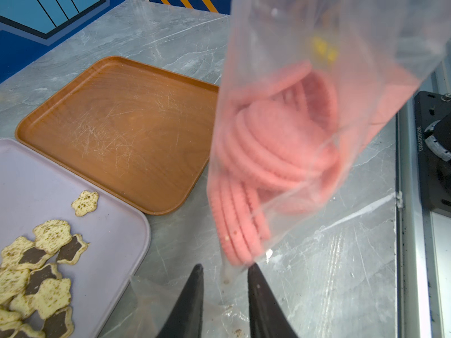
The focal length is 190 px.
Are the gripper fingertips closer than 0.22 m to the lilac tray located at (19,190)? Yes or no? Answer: no
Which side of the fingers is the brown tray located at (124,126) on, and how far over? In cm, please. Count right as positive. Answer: -16.2
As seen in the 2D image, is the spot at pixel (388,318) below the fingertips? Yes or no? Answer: yes
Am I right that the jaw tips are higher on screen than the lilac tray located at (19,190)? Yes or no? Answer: no
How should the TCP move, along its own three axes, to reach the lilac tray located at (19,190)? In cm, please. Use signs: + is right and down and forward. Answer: -27.6, 5.3, 14.8
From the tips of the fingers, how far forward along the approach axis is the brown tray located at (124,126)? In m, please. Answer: 0.234
